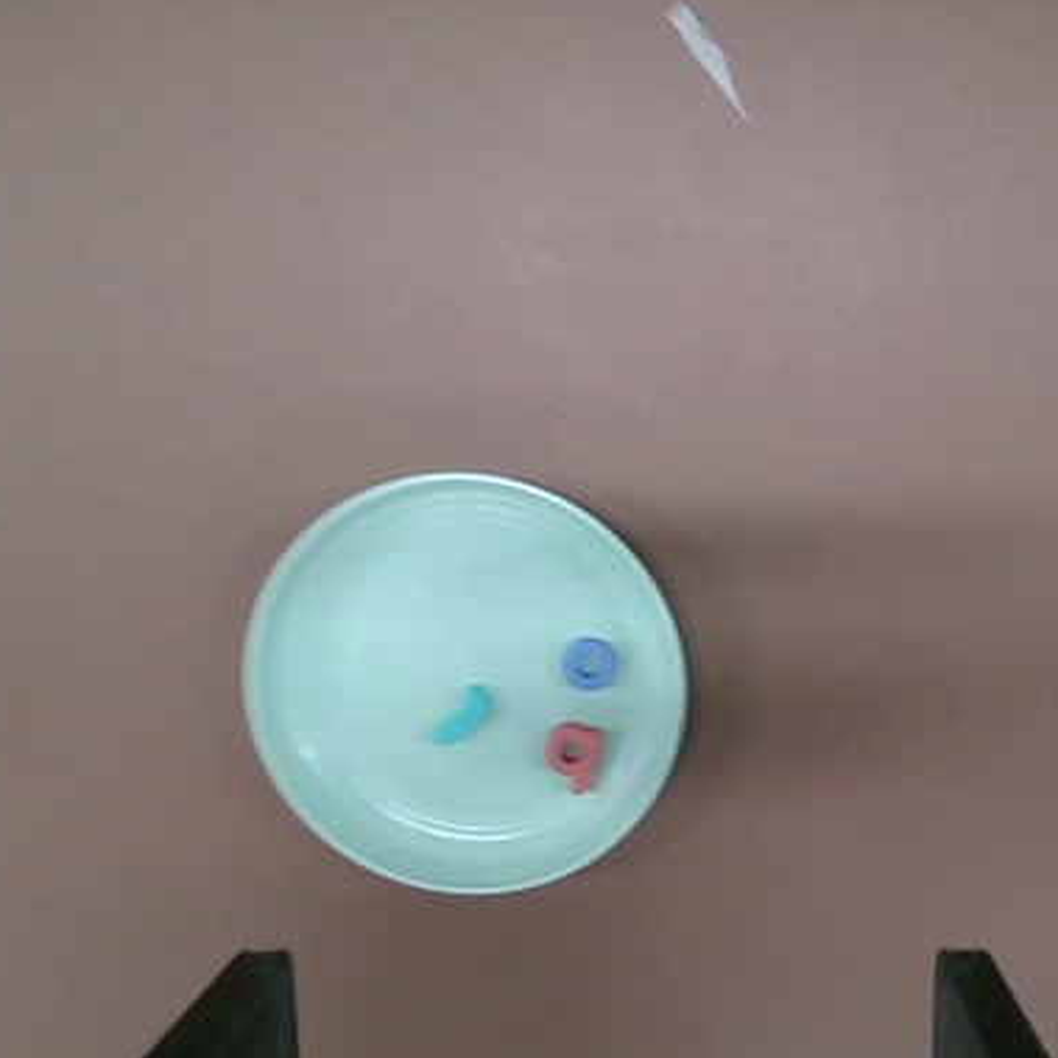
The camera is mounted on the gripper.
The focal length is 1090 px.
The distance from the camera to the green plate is 19.6 in.
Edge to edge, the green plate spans 7.8 in.
